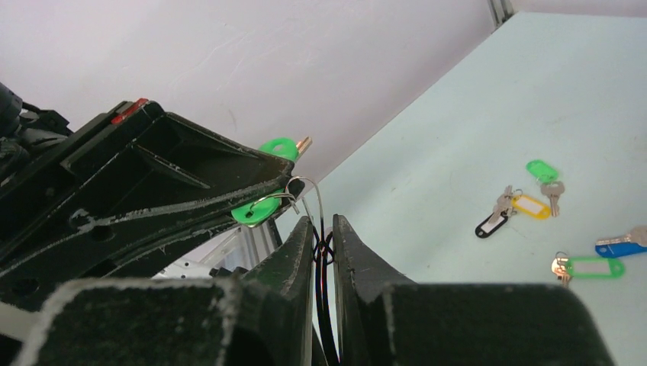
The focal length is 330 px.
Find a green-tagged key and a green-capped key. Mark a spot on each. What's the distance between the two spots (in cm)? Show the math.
Green-tagged key: at (540, 169), depth ≈ 44.7 cm
Green-capped key: at (279, 148), depth ≈ 15.7 cm
Offset in the image plane ≈ 31.7 cm
Depth offset = 44.7 - 15.7 = 29.0 cm
Distance = √(offset in the image plane² + depth offset²) = √(31.7² + 29.0²) = 43.0 cm
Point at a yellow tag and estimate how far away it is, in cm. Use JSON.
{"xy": [524, 203], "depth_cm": 43.0}
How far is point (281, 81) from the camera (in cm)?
67.6
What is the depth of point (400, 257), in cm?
49.6
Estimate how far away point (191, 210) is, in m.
0.134
